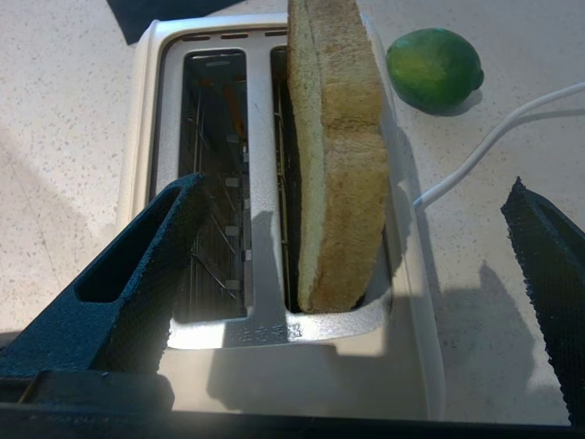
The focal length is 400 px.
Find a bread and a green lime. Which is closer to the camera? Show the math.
Bread: at (334, 79), depth ≈ 11.1 cm
Green lime: at (432, 57), depth ≈ 33.9 cm
Compare the depths: 11.1 < 33.9
Answer: bread
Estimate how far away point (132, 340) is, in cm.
7.9
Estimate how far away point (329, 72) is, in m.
0.112
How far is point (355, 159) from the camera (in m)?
0.106
